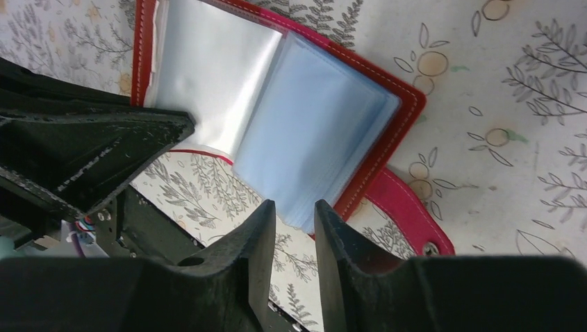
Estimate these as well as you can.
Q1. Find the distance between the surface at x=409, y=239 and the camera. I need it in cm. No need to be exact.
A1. About 16 centimeters from the camera.

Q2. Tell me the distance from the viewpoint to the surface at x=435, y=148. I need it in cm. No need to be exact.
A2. Its depth is about 14 centimeters.

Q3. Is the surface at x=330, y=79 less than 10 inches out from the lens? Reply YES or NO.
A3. YES

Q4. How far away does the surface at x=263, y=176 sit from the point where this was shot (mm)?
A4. About 189 millimeters.

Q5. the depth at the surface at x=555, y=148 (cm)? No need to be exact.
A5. Approximately 12 centimeters.

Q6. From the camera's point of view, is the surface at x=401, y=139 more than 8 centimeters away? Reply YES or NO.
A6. YES

